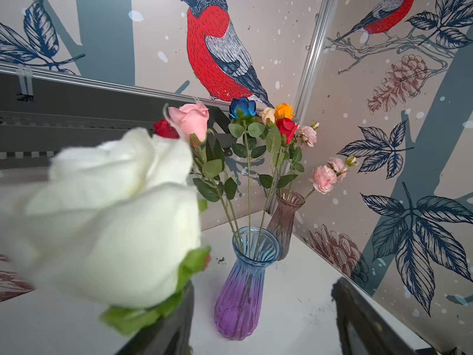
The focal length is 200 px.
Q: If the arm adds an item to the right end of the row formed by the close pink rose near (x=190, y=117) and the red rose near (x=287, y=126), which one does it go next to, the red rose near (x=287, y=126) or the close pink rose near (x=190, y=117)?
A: the red rose
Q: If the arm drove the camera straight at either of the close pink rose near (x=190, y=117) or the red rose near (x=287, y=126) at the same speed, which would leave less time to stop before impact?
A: the close pink rose
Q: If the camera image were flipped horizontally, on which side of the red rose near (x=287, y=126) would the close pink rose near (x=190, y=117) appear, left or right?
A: right
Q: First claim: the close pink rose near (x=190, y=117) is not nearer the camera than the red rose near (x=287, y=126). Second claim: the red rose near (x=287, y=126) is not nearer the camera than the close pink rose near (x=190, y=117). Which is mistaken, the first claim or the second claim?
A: the first claim
